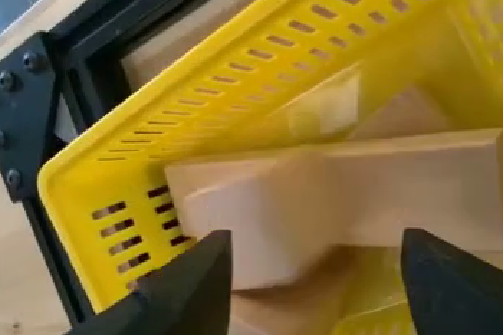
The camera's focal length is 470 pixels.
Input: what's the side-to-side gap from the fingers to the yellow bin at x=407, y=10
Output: Right: 26 mm.
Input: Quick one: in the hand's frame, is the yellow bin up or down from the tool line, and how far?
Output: Up: 53 mm.
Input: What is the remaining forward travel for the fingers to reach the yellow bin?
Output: Roughly 45 mm.
